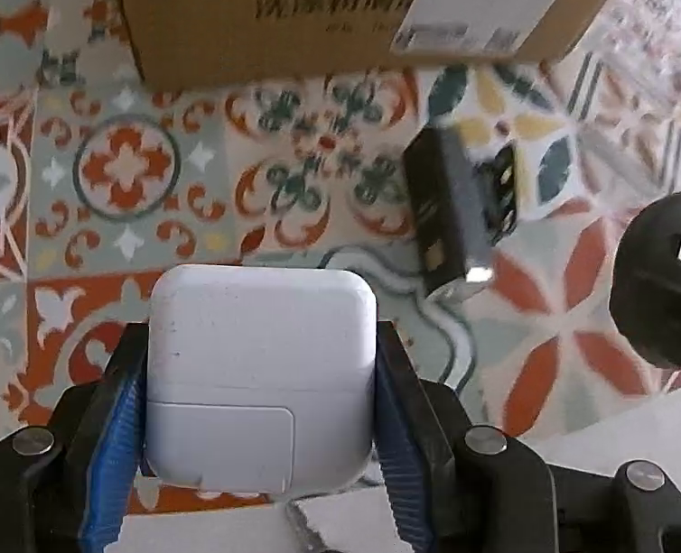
Q: distance from camera to the spot at (396, 6)? Answer in cm. Reply in plain English.
A: Depth: 21.6 centimetres.
Q: For this image, determine the depth of the spot at (430, 412). Answer in cm. Reply in plain English.
A: It's 8.8 centimetres away.
Q: Is the spot at (220, 105) out past 60 centimetres from the camera?
A: No.
Q: How far are the spot at (675, 166) and the spot at (191, 314) from each other? Answer in cm. Reply in plain English.
A: Looks like 29.9 centimetres.
Q: Estimate the camera's range to the spot at (675, 166). Answer in cm. Reply in plain English.
A: I'd say 28.2 centimetres.
Q: Compute the depth of the spot at (191, 314) in camera coordinates. Answer in cm. Reply in plain English.
A: 9.8 centimetres from the camera.
Q: How far away from the viewer does the spot at (153, 161) sit? Answer in cm. Reply in plain English.
A: About 23.5 centimetres.
